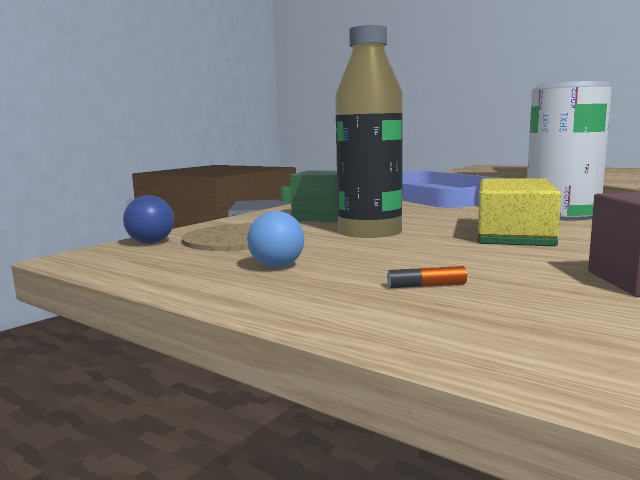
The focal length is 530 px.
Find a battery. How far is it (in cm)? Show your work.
Pixel: (426, 277)
Endpoints: (387, 279), (466, 275)
Span in the image = sqrt((466 - 387)^2 + (279 - 275)^2) = 79 px
Physical span ≈ 4.5 cm
Depth = focal length * physical span / span in the image = 530 * 4.5 / 79 = 30.2 cm
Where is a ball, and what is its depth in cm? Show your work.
Pixel: (148, 219)
Endpoints: (123, 219), (173, 219)
Span in the image = 173 - 123 = 50 px
Physical span ≈ 3.8 cm
Depth = focal length * physical span / span in the image = 530 * 3.8 / 50 = 40.3 cm
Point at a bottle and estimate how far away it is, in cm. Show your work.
Pixel: (369, 139)
Endpoints: (369, 25), (369, 237)
Span in the image = 237 - 25 = 212 px
Physical span ≈ 16.6 cm
Depth = focal length * physical span / span in the image = 530 * 16.6 / 212 = 41.5 cm
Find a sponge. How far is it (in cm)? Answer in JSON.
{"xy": [518, 212], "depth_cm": 38.6}
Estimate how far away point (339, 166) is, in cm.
43.7
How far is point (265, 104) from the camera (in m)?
3.872
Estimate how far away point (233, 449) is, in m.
1.689
